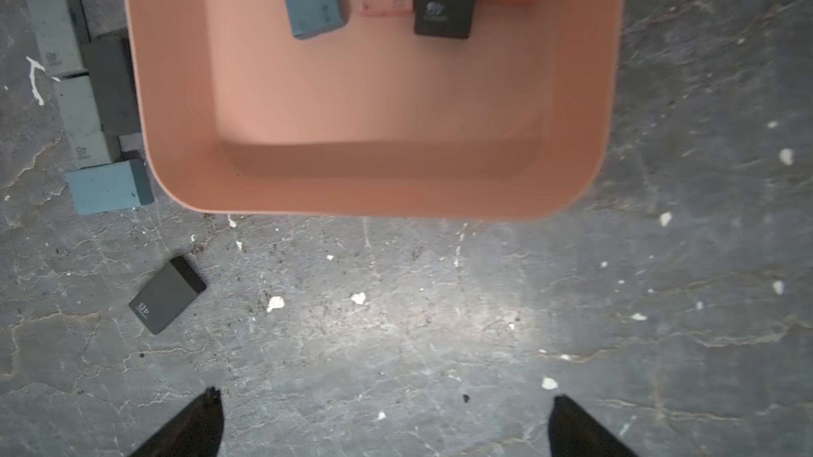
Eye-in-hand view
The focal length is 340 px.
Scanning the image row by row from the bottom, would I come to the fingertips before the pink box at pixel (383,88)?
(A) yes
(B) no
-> A
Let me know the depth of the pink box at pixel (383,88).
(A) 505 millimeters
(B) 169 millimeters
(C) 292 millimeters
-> B
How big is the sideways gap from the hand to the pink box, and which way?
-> left: 5 millimeters
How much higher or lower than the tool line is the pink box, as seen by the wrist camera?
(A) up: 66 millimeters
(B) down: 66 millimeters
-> A
